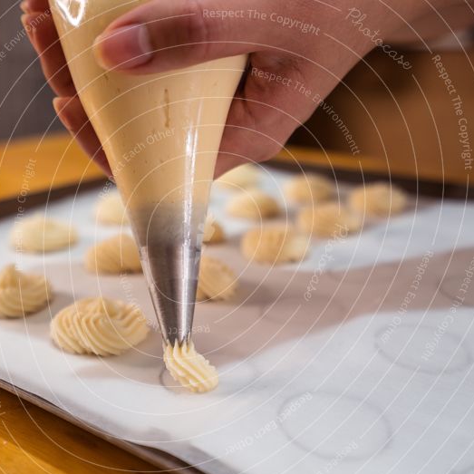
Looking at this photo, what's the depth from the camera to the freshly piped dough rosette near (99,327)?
0.41 m

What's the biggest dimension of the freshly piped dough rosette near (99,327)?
0.04 m

